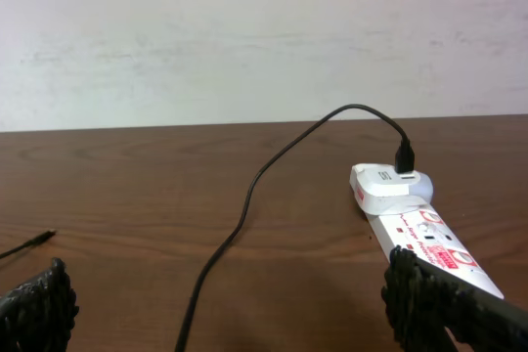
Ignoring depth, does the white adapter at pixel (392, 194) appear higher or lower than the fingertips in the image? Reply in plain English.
In the image, the white adapter at pixel (392, 194) appears higher than the fingertips.

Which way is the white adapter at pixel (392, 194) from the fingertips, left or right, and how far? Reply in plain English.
Best guess: 167 millimetres to the right.

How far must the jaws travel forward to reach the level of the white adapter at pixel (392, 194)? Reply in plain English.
Something like 203 millimetres.

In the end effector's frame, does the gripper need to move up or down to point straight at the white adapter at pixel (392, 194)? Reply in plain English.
Go down.

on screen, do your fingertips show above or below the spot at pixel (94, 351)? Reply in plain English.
The fingertips appear above the spot at pixel (94, 351) in the 2D image.

